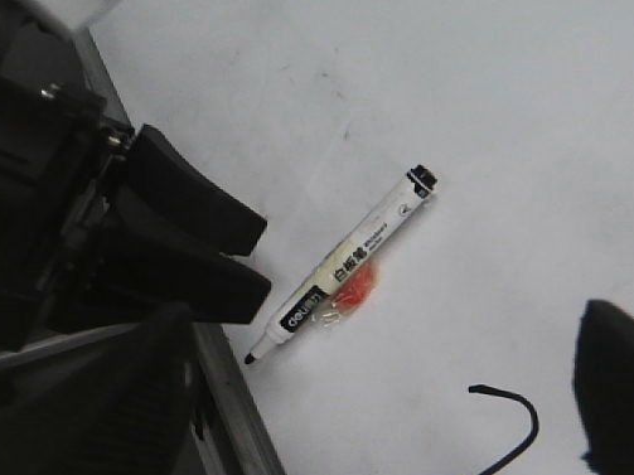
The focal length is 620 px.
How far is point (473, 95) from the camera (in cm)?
32.1
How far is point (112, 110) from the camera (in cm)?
49.7
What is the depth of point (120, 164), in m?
0.252
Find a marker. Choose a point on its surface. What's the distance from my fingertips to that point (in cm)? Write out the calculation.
Where the fingertips would meet: at (399, 345), depth ≈ 11.7 cm
Marker: at (414, 188), depth ≈ 29.4 cm
Forward = object depth − fingertip depth = 29.4 − 11.7 = 17.7 cm
Right of the fingertips ≈ 0.8 cm
Down from the fingertips ≈ -2.7 cm
Total distance = √(forward² + right² + down²) = √(17.7² + 0.8² + (-2.7)²) = 17.9 cm
